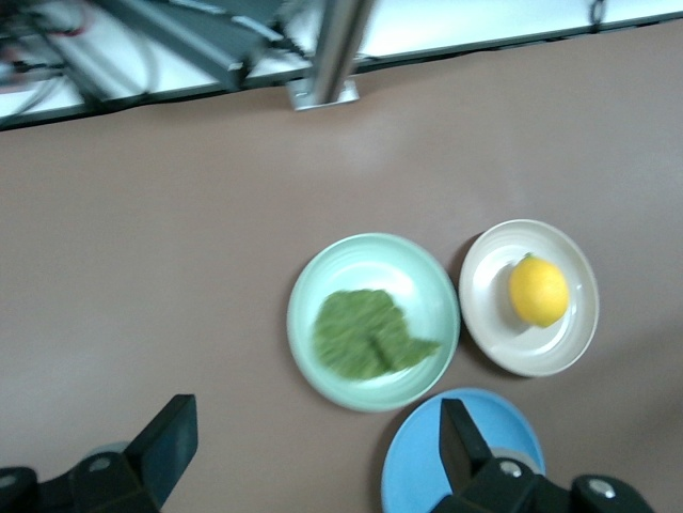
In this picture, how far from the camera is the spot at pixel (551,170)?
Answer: approximately 612 millimetres
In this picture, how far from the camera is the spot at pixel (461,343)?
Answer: approximately 526 millimetres
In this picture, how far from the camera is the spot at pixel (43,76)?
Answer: approximately 473 millimetres
